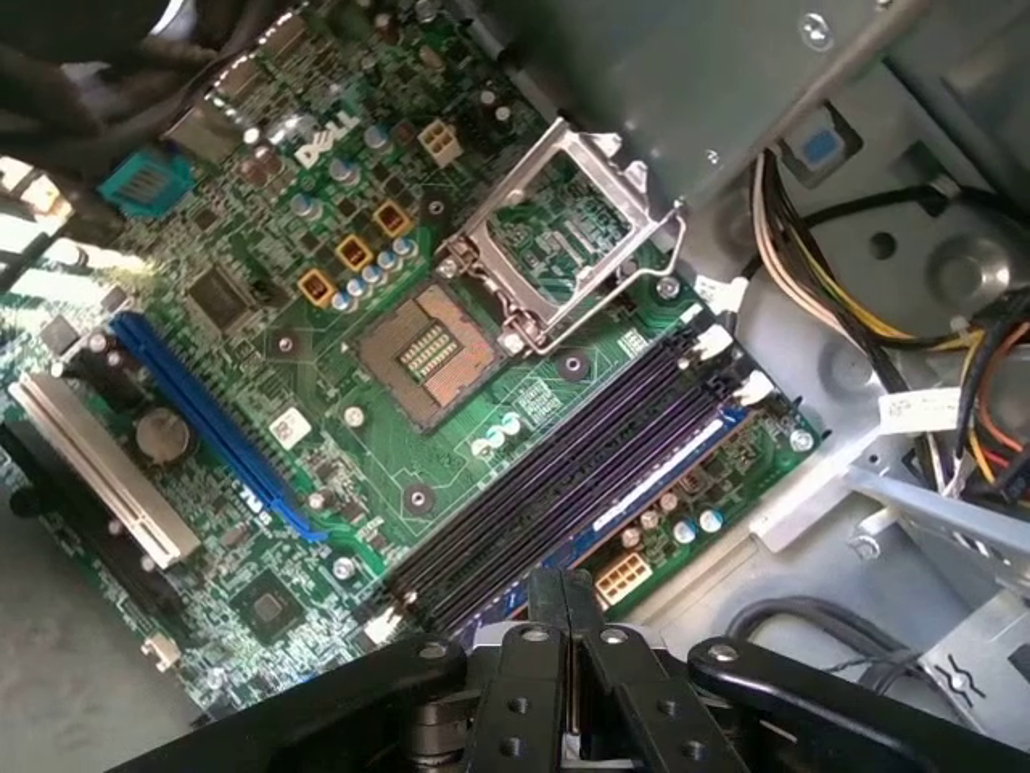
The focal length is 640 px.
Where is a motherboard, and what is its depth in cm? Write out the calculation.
Position in the image: (403, 366)
Endpoints: (125, 619), (626, 162)
Span in pixels = sqrt((626 - 125)^2 + (619 - 162)^2) = 678 px
Real span: about 25.0 cm
Depth = focal length * real span / span in pixels = 640 * 25.0 / 678 = 23.6 cm
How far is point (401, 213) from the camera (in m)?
0.223
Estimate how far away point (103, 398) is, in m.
0.232
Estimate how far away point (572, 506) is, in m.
0.227
